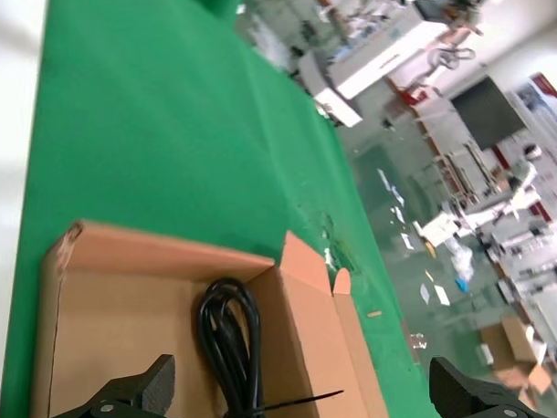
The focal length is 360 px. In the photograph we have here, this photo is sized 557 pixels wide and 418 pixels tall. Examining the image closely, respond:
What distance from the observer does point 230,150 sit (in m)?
0.456

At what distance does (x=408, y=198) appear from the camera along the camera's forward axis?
404.9 cm

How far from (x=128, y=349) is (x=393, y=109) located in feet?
20.219

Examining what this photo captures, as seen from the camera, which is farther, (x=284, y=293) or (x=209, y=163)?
(x=209, y=163)

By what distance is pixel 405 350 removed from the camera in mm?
565

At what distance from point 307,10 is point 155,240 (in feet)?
17.439

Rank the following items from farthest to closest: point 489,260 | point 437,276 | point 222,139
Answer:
point 489,260 > point 437,276 > point 222,139

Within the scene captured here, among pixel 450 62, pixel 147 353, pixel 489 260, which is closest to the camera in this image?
pixel 147 353

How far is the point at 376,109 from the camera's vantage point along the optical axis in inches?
194.56

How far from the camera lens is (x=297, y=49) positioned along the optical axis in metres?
3.538

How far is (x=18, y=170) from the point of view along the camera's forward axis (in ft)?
0.783

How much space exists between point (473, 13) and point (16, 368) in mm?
3290

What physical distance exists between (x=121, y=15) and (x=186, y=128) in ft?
0.493

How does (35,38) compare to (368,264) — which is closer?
(35,38)

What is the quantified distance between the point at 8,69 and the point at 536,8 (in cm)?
711.4

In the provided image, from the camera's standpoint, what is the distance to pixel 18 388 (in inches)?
7.34

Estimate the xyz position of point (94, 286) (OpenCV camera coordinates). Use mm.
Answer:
(-125, 52, 242)

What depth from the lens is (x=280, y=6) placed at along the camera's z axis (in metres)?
3.881

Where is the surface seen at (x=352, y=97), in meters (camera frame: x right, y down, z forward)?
(0.625, -0.952, 3.044)

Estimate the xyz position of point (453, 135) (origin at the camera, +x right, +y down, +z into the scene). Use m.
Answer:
(3.030, -1.274, 6.154)

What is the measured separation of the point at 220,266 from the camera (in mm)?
301

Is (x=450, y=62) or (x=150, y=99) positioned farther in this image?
(x=450, y=62)

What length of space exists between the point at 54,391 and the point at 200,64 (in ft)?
1.396
